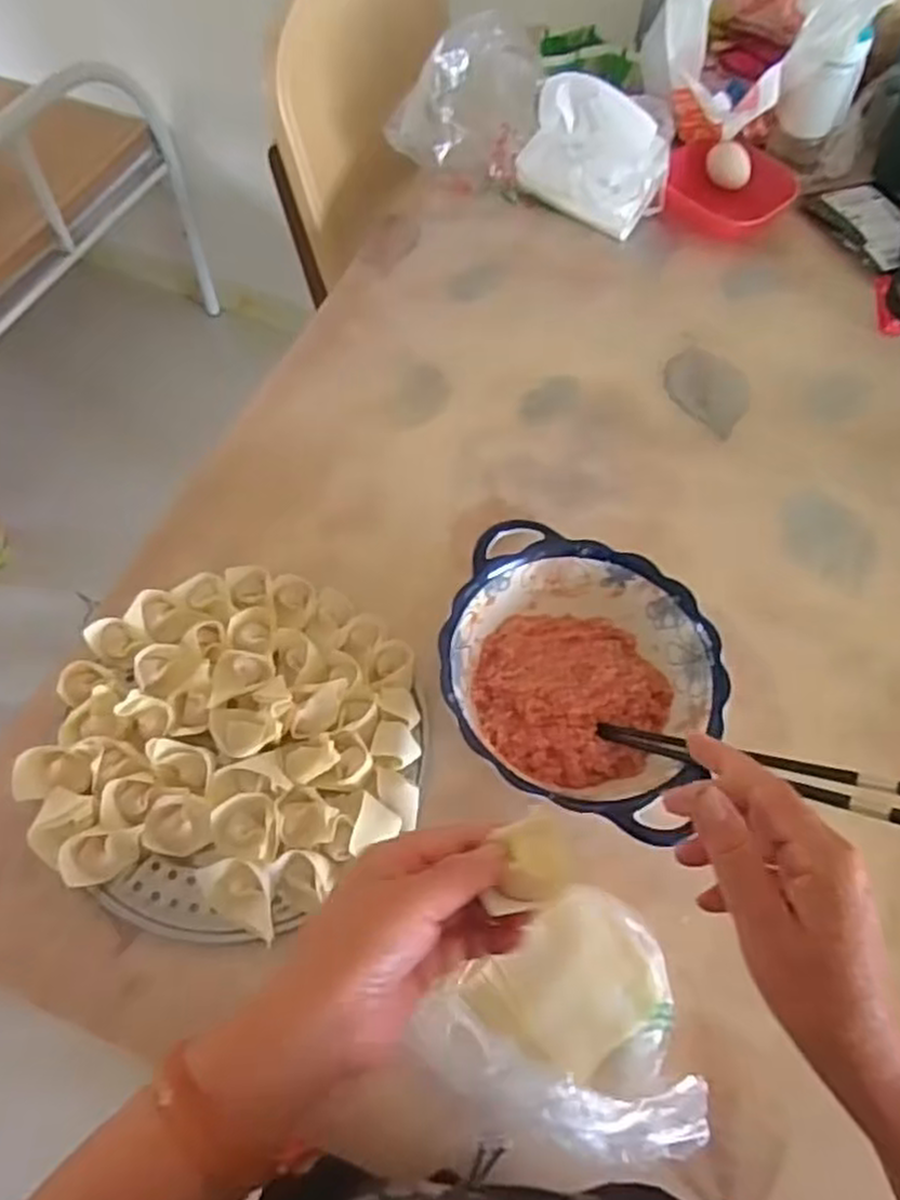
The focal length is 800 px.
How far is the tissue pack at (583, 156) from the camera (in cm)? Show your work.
Edges: (537, 118), (665, 182)
Real size: about 15.6 cm
Size in the image = sqrt((665 - 537)^2 + (182 - 118)^2) = 143 px
Depth = focal length * real size / size in the image = 800 * 15.6 / 143 = 87.3 cm
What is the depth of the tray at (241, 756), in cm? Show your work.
Edges: (18, 756), (422, 756)
Real size: about 29.0 cm
Size in the image = 422 - 18 = 404 px
Depth = focal length * real size / size in the image = 800 * 29.0 / 404 = 57.4 cm
